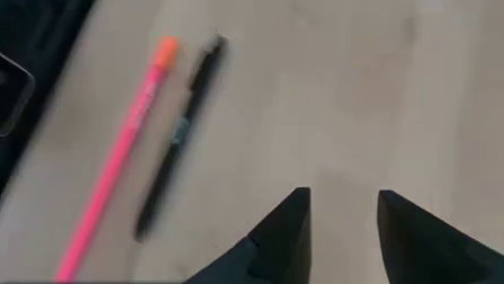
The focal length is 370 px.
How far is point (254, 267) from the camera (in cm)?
6.2
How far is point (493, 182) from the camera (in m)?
0.254
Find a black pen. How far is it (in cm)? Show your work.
Pixel: (206, 71)
Endpoints: (138, 240), (220, 36)
Apparent size = √((220 - 138)² + (240 - 36)²) = 220 px
Actual size ≈ 14.9 cm
Depth = focal length × actual size / apparent size = 370 × 14.9 / 220 = 25.1 cm
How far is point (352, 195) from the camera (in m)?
0.245
